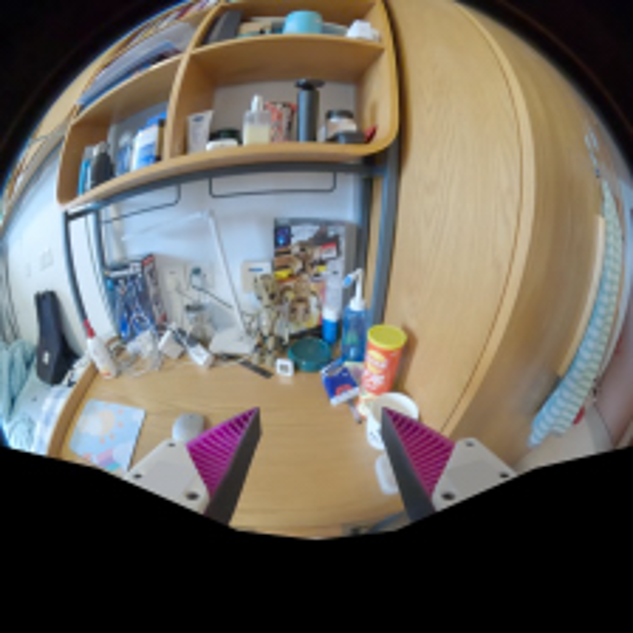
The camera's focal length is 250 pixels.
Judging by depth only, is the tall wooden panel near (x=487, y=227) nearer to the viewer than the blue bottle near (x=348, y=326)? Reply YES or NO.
YES
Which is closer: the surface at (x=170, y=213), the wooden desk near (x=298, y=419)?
the wooden desk near (x=298, y=419)
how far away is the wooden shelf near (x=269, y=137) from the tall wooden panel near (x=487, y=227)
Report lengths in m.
0.372 m
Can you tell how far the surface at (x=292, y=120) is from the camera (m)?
0.450 m
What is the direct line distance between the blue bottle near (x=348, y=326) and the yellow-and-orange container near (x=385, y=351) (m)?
0.231 m
